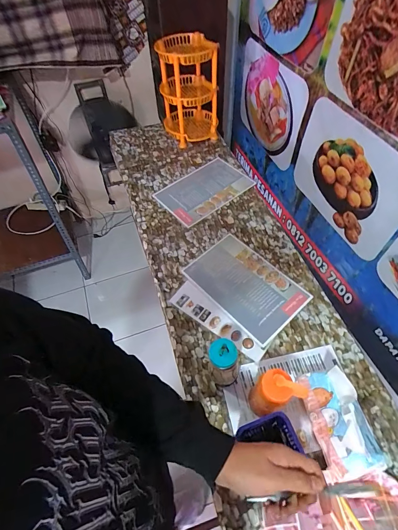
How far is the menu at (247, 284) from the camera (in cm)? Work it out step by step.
Opposite edges: (209, 249), (288, 322)
Real size: about 31.8 cm
Apparent size = sqrt((288 - 209)^2 + (322 - 249)^2) = 108 px
Focal length: about 300 px
Depth = focal length * real size / apparent size = 300 * 31.8 / 108 = 88.3 cm
